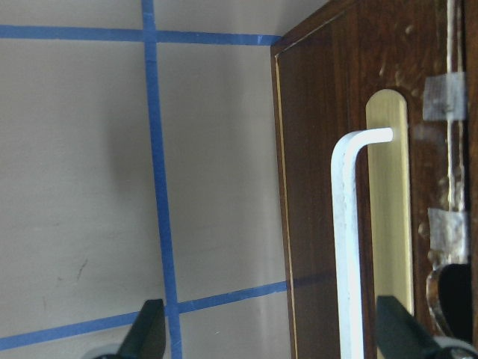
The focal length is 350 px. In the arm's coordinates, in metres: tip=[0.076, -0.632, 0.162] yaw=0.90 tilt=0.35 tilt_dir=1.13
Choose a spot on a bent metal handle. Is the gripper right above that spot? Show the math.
Bent metal handle: pixel (351, 143)
Where the gripper would land: (195, 238)
Error right in the picture ≈ 0.051 m
Error up in the picture ≈ 0.075 m
Picture right, in the arm's axes = (cos(yaw), sin(yaw)) = (cos(0.90), sin(0.90)) = (0.622, 0.783)
Picture up, in the arm's axes = (-sin(yaw), cos(yaw)) = (-0.783, 0.622)
Move = error right · picture right + error up · picture up = 0.051 · (0.622, 0.783) + 0.075 · (-0.783, 0.622) = (-0.027, 0.087) m
New position = tip + move = (0.076, -0.632) + (-0.027, 0.087) = (0.049, -0.545) m
Length of the move = √((-0.027)² + 0.087²) = 0.091 m
Lined up (within 0.02 m)? 0.091 ≥ 0.02, so no
